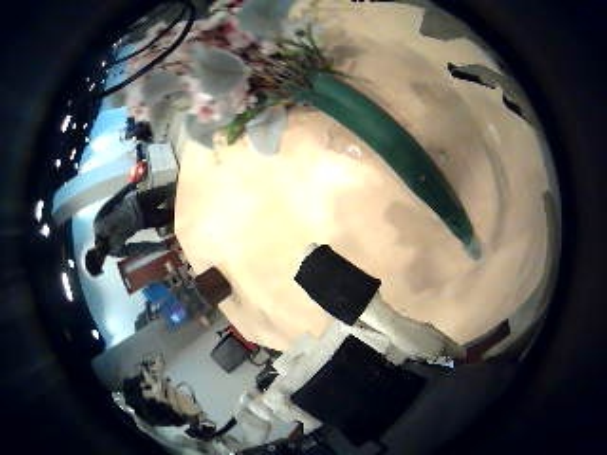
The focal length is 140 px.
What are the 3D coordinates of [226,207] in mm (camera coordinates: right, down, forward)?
(-154, -36, 285)

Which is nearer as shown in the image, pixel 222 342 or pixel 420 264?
pixel 420 264

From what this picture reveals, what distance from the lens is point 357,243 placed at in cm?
17.0

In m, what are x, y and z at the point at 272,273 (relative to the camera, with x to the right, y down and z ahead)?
(-0.054, 0.100, 0.277)

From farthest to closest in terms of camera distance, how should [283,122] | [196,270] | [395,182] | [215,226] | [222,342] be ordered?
[222,342]
[196,270]
[215,226]
[283,122]
[395,182]

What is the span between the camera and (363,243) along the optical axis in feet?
0.544

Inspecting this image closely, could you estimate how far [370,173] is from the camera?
137 millimetres

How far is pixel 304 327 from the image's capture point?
292mm

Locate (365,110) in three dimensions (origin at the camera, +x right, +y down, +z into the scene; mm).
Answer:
(52, -89, 86)

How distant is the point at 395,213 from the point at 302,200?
4.51 inches

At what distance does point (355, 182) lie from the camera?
148 millimetres

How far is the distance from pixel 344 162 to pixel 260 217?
0.158 metres

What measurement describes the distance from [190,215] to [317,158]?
47.6 cm

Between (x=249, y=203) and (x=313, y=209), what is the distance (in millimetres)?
123

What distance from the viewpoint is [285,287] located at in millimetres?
271

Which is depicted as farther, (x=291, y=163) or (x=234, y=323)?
(x=234, y=323)

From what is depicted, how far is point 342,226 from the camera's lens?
173 mm

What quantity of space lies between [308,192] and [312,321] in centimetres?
26.5

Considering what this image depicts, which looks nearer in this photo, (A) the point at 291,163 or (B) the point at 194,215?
(A) the point at 291,163

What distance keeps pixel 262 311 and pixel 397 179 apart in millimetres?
442

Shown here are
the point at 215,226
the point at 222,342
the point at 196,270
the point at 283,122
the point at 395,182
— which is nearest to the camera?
the point at 395,182

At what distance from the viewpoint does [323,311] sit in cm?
24.1

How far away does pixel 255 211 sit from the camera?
242mm
